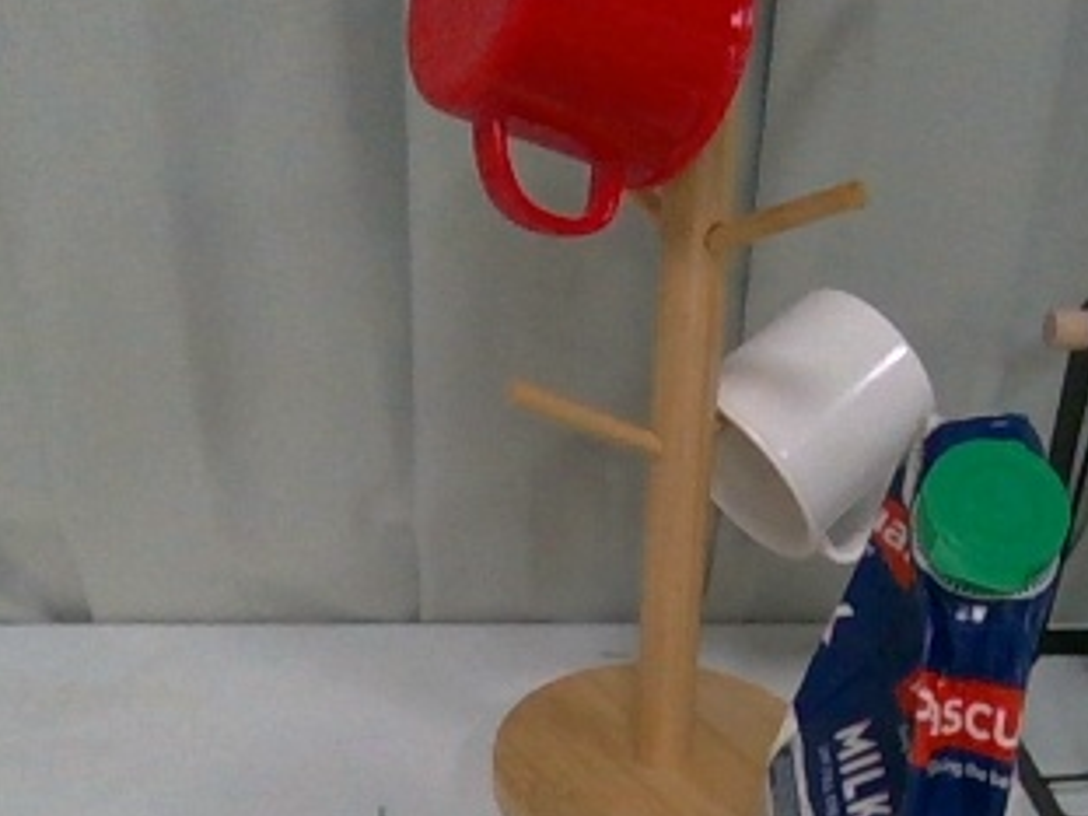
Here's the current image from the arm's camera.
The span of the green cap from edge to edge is 1.1 inches.
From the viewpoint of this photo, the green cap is 10.9 inches away.
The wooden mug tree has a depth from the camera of 20.4 inches.
